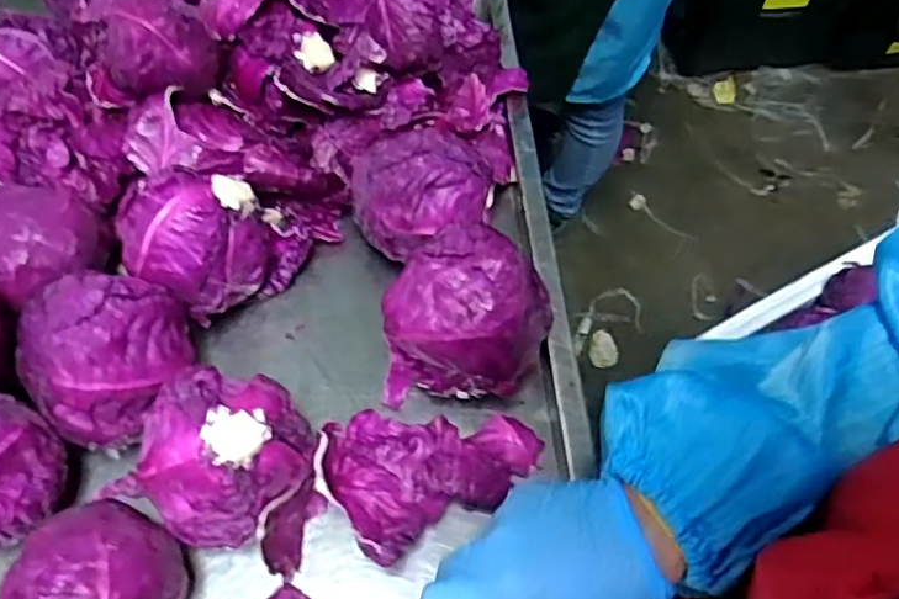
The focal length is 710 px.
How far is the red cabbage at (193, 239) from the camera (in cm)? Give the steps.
Endpoints: (120, 248), (271, 248)
Actual span ≈ 12.2 cm
Apparent span = 271 − 120 = 151 px
Distance from the camera = focal length × actual span ÷ apparent span = 710 × 12.2 ÷ 151 = 57.4 cm
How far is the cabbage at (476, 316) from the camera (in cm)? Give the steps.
Endpoints: (465, 226), (465, 401)
Actual span ≈ 13.6 cm
Apparent span = 401 − 226 = 175 px
Distance from the camera = focal length × actual span ÷ apparent span = 710 × 13.6 ÷ 175 = 55.2 cm
